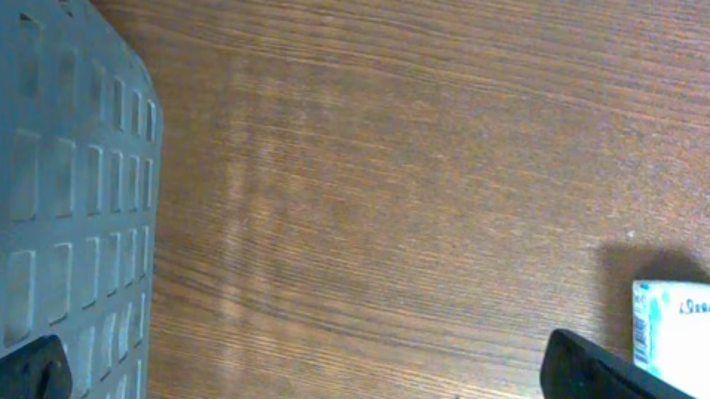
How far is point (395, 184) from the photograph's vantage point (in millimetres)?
305

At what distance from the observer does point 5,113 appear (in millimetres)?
126

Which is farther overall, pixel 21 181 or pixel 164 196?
pixel 164 196

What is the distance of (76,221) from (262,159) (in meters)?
0.14

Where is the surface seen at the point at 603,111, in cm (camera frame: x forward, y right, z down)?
(30.6, 15.0, -5.3)

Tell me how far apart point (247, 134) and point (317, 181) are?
0.179 ft

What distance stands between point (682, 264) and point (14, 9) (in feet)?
1.16

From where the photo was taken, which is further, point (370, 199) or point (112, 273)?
point (370, 199)

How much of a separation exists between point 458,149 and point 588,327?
0.13 metres

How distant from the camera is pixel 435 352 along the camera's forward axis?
304 mm

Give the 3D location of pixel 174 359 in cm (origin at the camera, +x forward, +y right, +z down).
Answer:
(30.3, -11.7, 10.4)

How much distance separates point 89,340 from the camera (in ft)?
0.63

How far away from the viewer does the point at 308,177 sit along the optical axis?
1.000ft

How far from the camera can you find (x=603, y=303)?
30.5 cm

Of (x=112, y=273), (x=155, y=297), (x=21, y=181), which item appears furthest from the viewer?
(x=155, y=297)

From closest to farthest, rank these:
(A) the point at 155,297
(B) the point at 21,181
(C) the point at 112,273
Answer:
1. (B) the point at 21,181
2. (C) the point at 112,273
3. (A) the point at 155,297

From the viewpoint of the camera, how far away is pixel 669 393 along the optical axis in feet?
0.24

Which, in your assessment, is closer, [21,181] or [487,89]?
[21,181]

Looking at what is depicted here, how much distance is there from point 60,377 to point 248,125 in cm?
23.1

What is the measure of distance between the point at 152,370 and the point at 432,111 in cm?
24.4

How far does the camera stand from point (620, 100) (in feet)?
1.00

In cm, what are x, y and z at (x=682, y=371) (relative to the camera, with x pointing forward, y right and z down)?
(27.4, 17.3, 9.2)

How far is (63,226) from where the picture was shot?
6.51 inches
